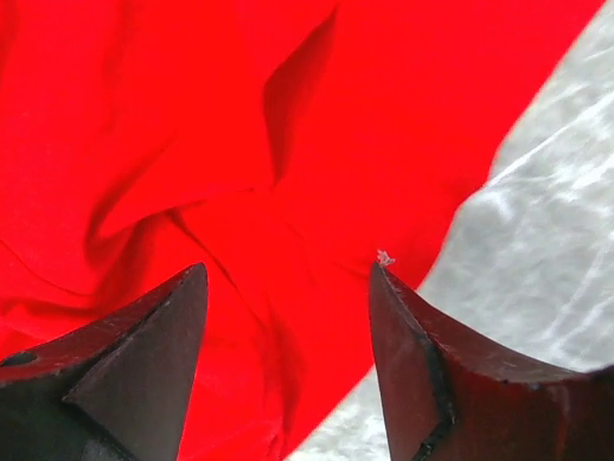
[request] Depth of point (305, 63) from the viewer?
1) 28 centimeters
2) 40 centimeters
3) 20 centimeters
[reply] 3) 20 centimeters
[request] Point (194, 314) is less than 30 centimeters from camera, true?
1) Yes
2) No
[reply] 1) Yes
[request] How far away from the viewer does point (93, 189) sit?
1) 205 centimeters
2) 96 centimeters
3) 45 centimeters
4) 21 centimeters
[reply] 4) 21 centimeters
